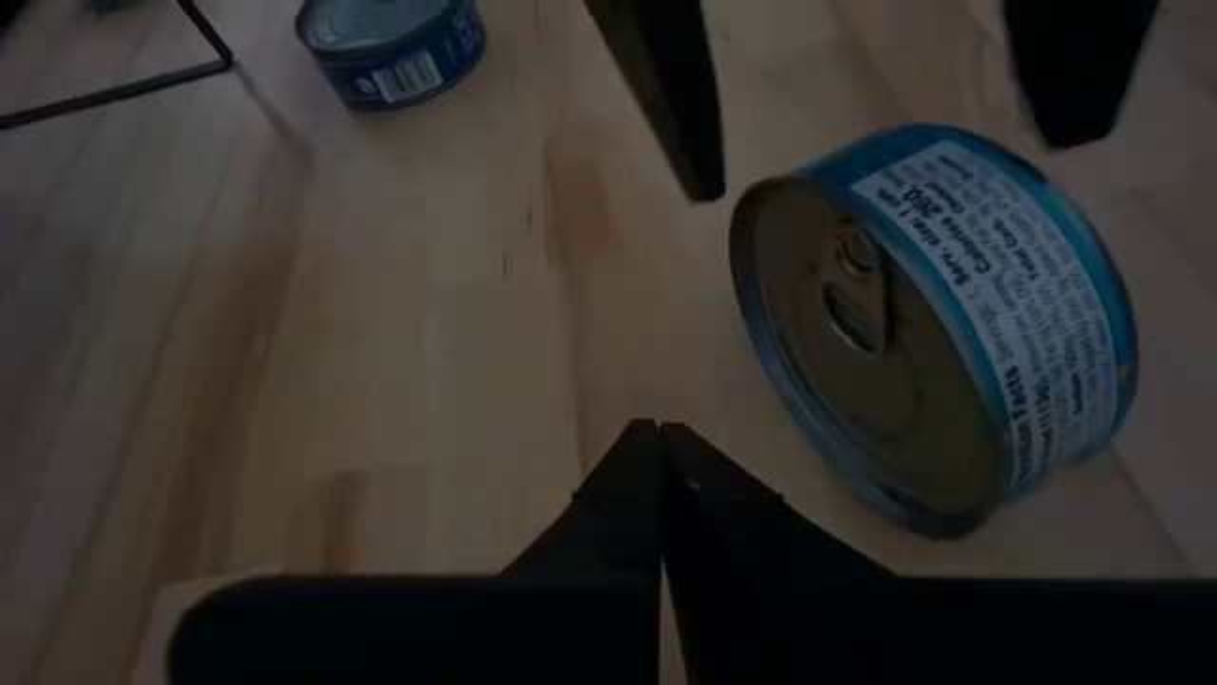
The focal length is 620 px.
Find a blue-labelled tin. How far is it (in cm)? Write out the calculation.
Pixel: (394, 48)
Opposite edges: (312, 55), (482, 55)
Span in pixels = 482 - 312 = 170 px
True span: about 7.7 cm
Depth = focal length * true span / span in pixels = 620 * 7.7 / 170 = 28.1 cm
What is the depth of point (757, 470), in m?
0.171
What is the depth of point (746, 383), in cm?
18.5
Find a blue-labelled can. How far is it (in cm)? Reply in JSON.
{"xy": [932, 293], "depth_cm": 10.0}
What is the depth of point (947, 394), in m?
0.110
